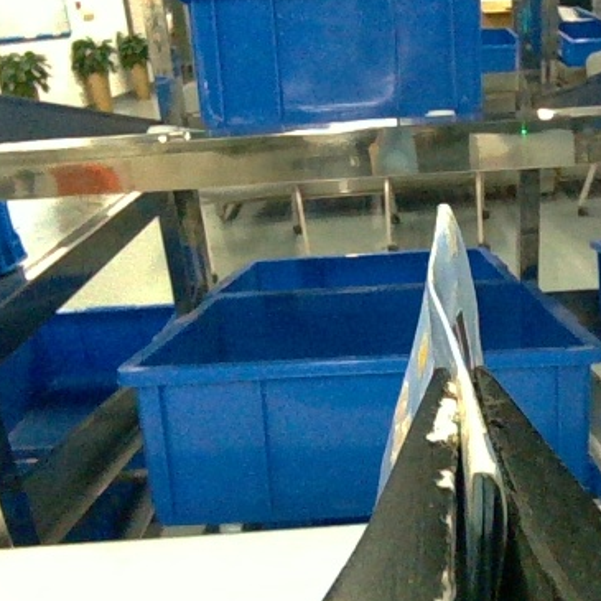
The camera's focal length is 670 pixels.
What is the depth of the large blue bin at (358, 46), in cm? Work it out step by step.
Actual size ≈ 32.6 cm
Endpoints: (195, 59), (477, 37)
Size in pixels = √((477 − 195)² + (59 − 37)²) = 283 px
Depth = focal length × actual size ÷ size in pixels = 670 × 32.6 ÷ 283 = 77.2 cm
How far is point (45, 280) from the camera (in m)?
0.808
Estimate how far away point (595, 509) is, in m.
0.071
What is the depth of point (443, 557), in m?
0.065
